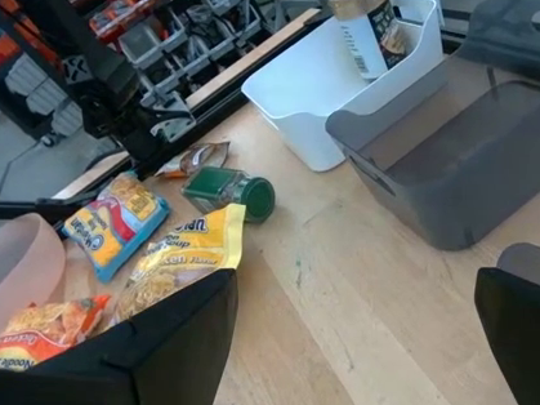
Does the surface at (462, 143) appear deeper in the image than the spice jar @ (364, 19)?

No

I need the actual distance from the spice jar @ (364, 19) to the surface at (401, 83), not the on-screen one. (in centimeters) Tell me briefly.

distance from the spice jar @ (364, 19) to the surface at (401, 83) is roughly 8.8 centimeters

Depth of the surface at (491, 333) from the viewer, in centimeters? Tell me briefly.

The z-distance from the camera to the surface at (491, 333) is 9.2 centimeters.

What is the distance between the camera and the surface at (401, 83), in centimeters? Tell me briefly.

The distance between the lens and the surface at (401, 83) is 39.7 centimeters.

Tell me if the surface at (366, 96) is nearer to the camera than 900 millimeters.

Yes

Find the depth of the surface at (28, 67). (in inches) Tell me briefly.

In this image, the depth of the surface at (28, 67) is roughly 98.5 inches.

